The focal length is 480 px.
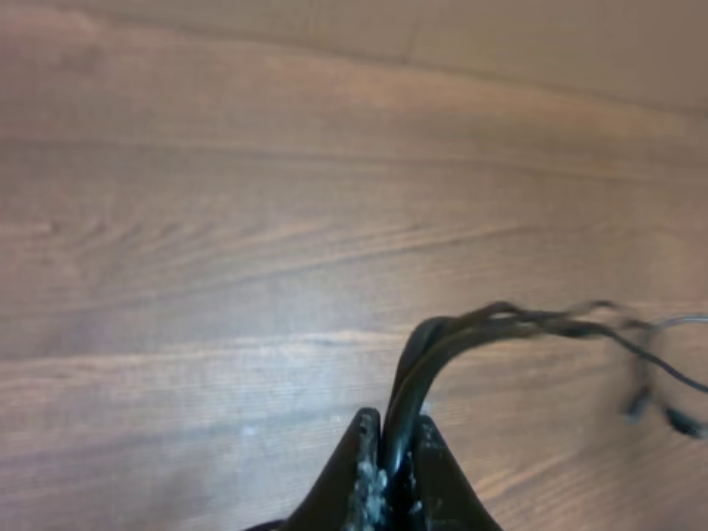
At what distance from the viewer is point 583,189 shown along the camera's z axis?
2.253 feet

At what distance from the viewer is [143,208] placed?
480mm

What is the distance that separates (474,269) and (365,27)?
0.336 meters

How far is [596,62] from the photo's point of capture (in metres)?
0.722

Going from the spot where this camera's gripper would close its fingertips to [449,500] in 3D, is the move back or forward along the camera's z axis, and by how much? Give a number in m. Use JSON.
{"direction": "back", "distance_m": 0.035}

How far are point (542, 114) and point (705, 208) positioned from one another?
347 mm

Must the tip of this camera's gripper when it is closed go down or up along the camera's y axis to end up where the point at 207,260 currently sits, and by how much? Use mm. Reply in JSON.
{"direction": "up", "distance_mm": 39}

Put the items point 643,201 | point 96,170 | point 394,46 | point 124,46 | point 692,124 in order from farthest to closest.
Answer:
point 692,124 > point 643,201 > point 394,46 > point 124,46 > point 96,170

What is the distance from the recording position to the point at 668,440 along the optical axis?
0.559 metres

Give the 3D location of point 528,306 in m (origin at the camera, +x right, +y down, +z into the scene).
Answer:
(0.216, 0.050, 0.573)

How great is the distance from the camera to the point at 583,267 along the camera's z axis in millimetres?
626

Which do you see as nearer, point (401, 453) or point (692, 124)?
point (401, 453)

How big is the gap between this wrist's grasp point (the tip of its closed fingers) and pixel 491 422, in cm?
44.9

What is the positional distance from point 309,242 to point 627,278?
455 mm

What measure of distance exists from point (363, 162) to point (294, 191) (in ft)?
0.321

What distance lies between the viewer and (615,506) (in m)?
0.504

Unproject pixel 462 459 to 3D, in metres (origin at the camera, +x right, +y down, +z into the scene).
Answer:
(0.110, 0.196, 0.474)

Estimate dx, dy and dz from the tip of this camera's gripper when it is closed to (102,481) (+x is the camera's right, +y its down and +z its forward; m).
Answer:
(-0.201, 0.132, 0.292)

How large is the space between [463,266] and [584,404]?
218mm

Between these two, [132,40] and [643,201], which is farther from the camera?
[643,201]

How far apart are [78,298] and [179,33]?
12.98 inches

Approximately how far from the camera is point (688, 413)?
585 millimetres

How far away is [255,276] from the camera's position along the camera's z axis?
487mm

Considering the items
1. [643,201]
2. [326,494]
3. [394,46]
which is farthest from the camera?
[643,201]

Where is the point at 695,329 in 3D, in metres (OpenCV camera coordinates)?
(0.497, 0.094, 0.647)

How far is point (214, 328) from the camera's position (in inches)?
17.93

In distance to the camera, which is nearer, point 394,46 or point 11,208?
point 11,208
